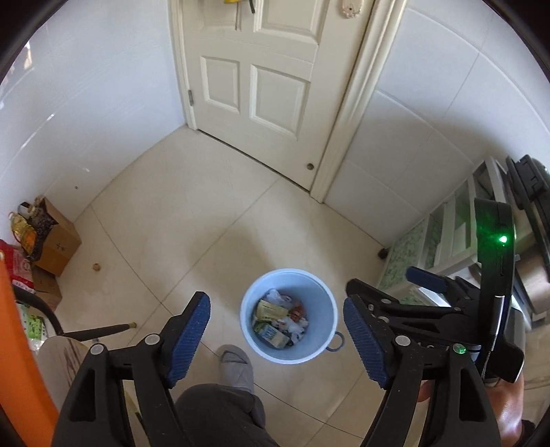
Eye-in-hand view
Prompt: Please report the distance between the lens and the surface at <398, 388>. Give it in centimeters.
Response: 4.2

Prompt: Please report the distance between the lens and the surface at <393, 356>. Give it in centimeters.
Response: 6.0

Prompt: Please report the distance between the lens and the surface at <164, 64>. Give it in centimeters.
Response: 60.0

